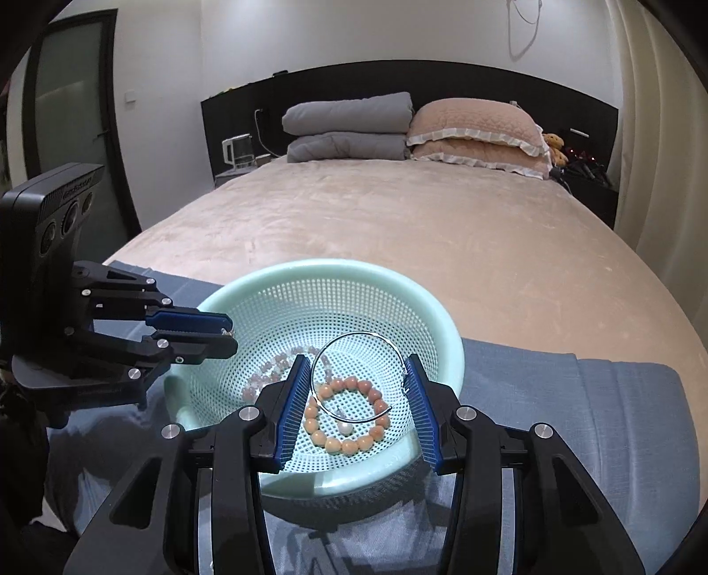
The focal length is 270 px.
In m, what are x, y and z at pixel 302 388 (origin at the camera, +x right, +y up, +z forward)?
(-0.020, -0.037, 0.102)

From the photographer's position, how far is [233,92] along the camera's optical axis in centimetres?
141.9

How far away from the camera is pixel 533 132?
2.760 feet

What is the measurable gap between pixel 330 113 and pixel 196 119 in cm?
133.8

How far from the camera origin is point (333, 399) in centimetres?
21.3

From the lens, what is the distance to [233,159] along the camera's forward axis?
4.760 feet

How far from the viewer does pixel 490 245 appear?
1.344ft

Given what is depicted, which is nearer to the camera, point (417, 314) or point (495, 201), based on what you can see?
point (417, 314)

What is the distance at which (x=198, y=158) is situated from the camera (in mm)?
1694

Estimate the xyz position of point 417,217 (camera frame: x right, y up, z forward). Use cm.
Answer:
(12.6, 15.1, 50.9)

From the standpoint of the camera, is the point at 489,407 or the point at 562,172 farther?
the point at 562,172

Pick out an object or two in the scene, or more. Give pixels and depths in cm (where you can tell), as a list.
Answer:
- blue-grey cloth [598,398]
- thin silver hoop bangle [359,336]
- dark headboard [553,95]
- beige bed [421,230]: 46.0 cm

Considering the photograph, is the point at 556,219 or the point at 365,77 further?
the point at 365,77

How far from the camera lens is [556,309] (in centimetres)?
27.5

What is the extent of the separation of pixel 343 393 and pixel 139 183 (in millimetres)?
1922

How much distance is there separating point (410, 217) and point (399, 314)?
1.113ft

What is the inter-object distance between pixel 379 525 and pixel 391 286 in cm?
18.8

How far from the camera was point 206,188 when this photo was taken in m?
1.868
